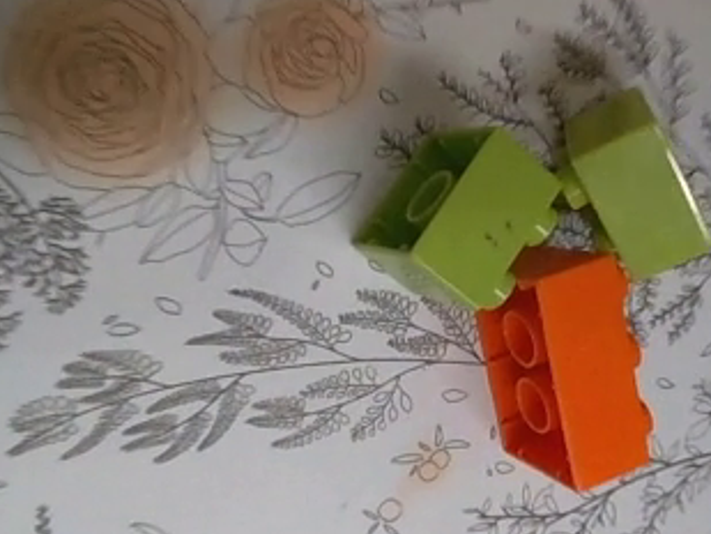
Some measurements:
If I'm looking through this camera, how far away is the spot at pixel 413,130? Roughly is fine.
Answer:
The camera sees the spot at pixel 413,130 at a depth of 201 mm.
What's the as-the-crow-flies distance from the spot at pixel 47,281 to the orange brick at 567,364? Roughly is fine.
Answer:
distance from the spot at pixel 47,281 to the orange brick at 567,364 is roughly 106 mm
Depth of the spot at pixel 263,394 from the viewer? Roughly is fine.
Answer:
The z-distance from the camera to the spot at pixel 263,394 is 195 mm.
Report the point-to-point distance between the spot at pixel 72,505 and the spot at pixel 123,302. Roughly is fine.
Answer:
Going straight from the spot at pixel 72,505 to the spot at pixel 123,302 covers 43 mm.
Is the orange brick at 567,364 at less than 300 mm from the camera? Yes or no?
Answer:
yes
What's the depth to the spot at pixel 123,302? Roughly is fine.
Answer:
The camera sees the spot at pixel 123,302 at a depth of 183 mm.
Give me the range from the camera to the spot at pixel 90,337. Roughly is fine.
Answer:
The spot at pixel 90,337 sits 181 mm from the camera.
